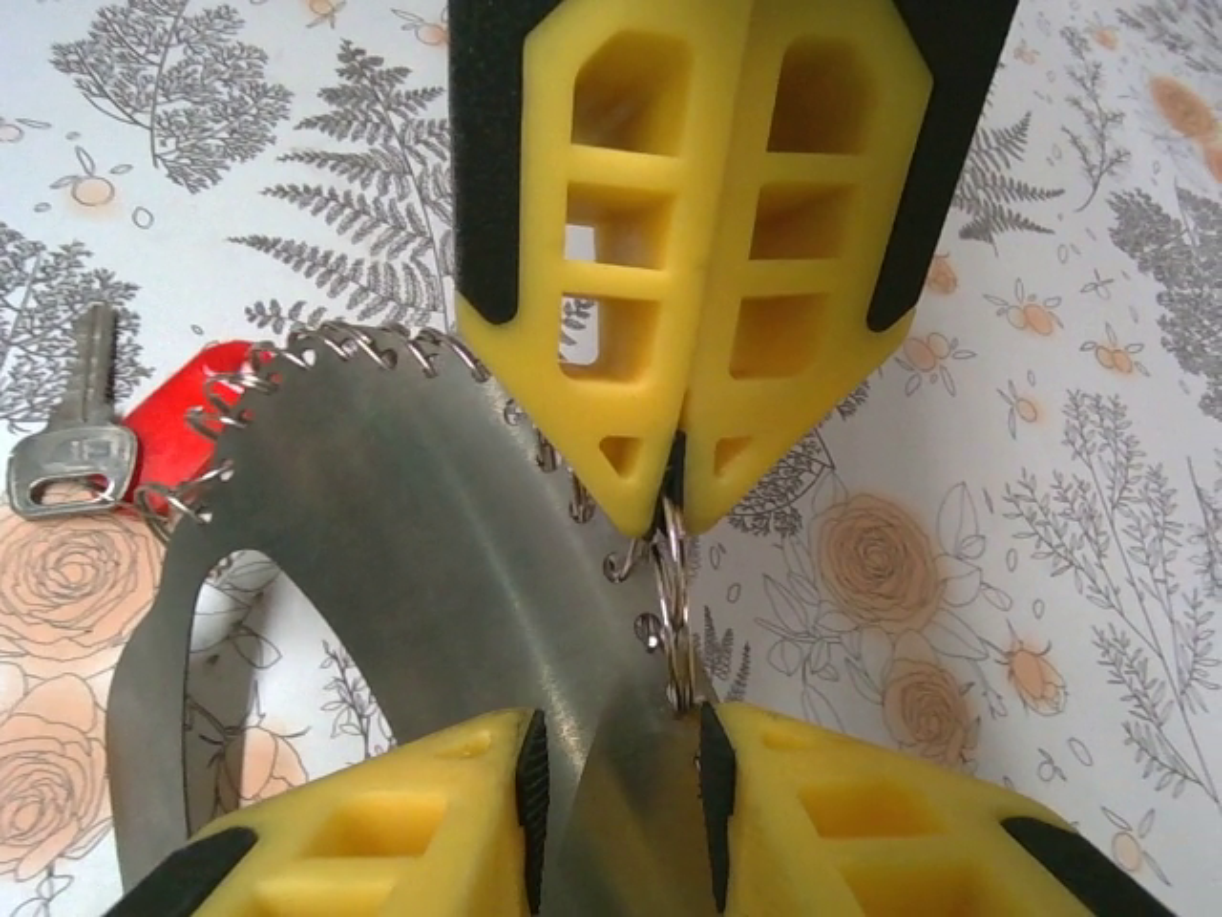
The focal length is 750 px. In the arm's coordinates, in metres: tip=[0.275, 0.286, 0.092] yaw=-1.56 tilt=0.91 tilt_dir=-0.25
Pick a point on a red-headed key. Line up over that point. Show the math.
Red-headed key: at (188, 434)
Going straight down, the gripper lands at: (616, 744)
Offset right in the picture ≈ -0.075 m
Offset up in the picture ≈ 0.068 m
Picture right, in the arm's axes = (cos(yaw), sin(yaw)) = (cos(-1.56), sin(-1.56)) = (0.011, -1.000)
Picture up, in the arm's axes = (-sin(yaw), cos(yaw)) = (1.000, 0.011)
Move = offset right · picture right + offset up · picture up = -0.075 · (0.011, -1.000) + 0.068 · (1.000, 0.011) = (0.067, 0.076) m
Goal = tip + move = (0.275, 0.286) + (0.067, 0.076) = (0.342, 0.362) m
Distance to move = √(0.067² + 0.076²) = 0.101 m
Already lined up (within 0.02 m)? 0.101 ≥ 0.02, so no
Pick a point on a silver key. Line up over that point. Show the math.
Silver key: at (77, 449)
Going straight down, the gripper lands at: (616, 744)
Offset right in the picture ≈ -0.098 m
Offset up in the picture ≈ 0.064 m
Picture right, in the arm's axes = (cos(yaw), sin(yaw)) = (cos(-1.56), sin(-1.56)) = (0.011, -1.000)
Picture up, in the arm's axes = (-sin(yaw), cos(yaw)) = (1.000, 0.011)
Move = offset right · picture right + offset up · picture up = -0.098 · (0.011, -1.000) + 0.064 · (1.000, 0.011) = (0.063, 0.099) m
Goal = tip + move = (0.275, 0.286) + (0.063, 0.099) = (0.338, 0.385) m
Distance to move = √(0.063² + 0.099²) = 0.117 m
Already lined up (within 0.02 m)? 0.117 ≥ 0.02, so no
